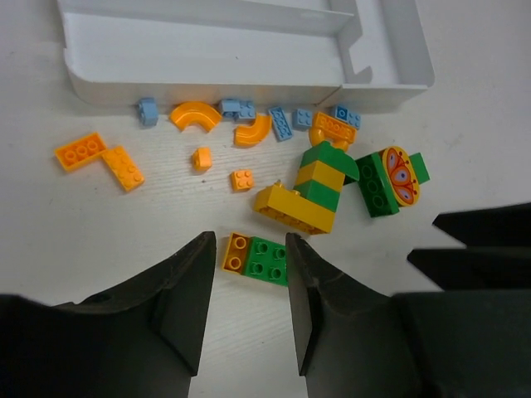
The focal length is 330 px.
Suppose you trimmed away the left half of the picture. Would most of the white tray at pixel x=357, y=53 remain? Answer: yes
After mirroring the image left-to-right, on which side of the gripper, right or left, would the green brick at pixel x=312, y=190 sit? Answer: left
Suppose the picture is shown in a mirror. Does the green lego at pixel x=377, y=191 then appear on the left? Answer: yes
